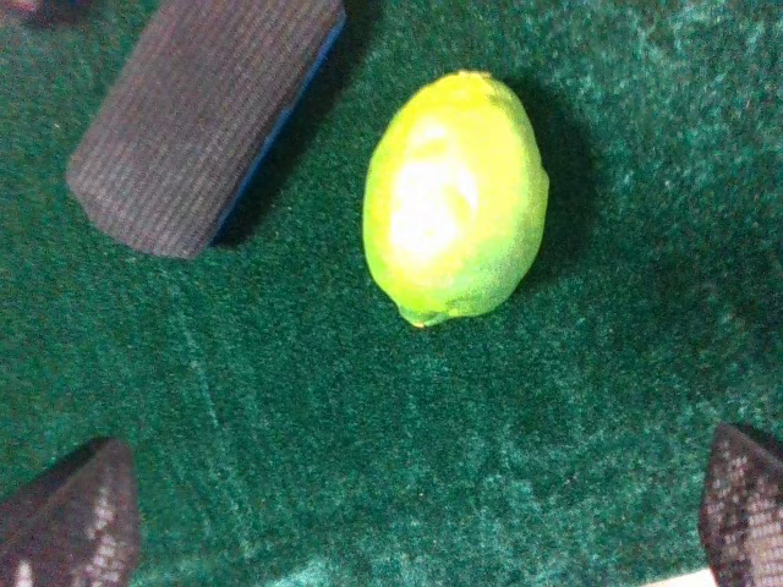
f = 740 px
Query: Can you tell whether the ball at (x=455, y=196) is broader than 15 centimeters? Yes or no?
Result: no
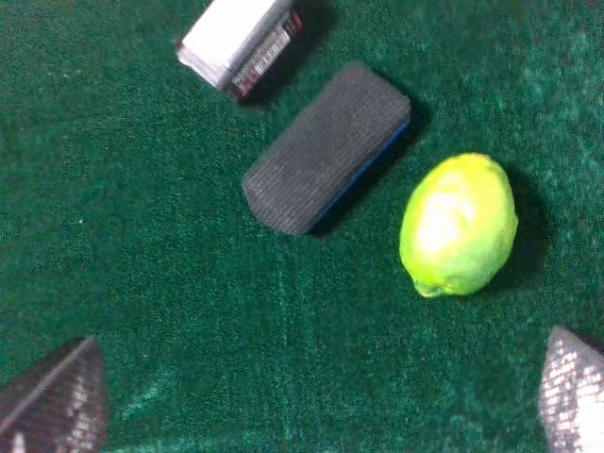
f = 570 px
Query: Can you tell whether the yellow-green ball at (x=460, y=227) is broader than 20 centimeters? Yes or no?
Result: no
